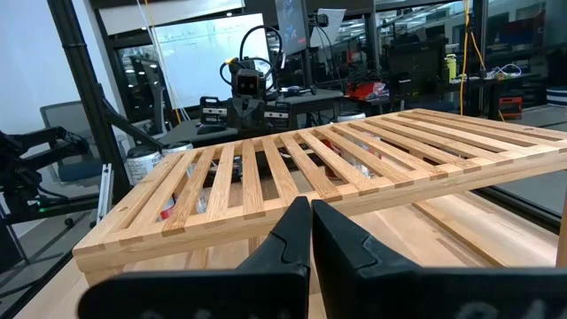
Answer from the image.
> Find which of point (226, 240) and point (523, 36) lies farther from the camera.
Point (523, 36).
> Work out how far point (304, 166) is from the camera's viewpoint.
0.25 m.
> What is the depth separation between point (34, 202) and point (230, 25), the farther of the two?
2.63 m.
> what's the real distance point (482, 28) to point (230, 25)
2.88 m.
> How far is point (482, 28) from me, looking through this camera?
3.20 m.
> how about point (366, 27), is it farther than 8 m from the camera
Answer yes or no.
No.
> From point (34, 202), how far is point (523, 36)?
5.18 m.
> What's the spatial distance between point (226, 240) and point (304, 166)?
0.10 m.
